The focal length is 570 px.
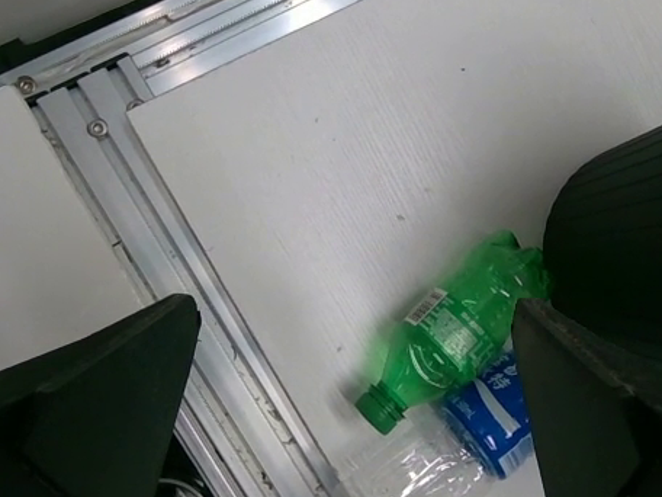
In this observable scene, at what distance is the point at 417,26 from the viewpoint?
427 mm

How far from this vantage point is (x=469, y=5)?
17.10 inches

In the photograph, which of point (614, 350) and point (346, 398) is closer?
point (614, 350)

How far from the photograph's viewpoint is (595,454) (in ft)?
0.298

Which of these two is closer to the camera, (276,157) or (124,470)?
(124,470)

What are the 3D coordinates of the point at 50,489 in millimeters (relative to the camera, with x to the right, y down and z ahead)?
(-42, 36, 89)

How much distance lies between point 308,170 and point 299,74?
70 millimetres

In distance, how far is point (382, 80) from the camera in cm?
42.1

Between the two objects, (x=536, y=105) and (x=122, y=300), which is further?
(x=536, y=105)

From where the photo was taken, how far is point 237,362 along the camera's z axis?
40.2cm

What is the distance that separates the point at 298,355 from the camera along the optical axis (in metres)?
0.403

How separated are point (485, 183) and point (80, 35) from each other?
0.319 m

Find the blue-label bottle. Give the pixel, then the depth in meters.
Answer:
[500, 406], 0.367 meters

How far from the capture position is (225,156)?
402 millimetres

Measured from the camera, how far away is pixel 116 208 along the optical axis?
0.397 meters

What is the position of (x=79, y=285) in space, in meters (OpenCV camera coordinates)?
(-0.161, 0.024, 0.377)

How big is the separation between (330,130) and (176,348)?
11.71 inches

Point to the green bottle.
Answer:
(463,334)

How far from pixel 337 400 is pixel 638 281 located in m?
0.213
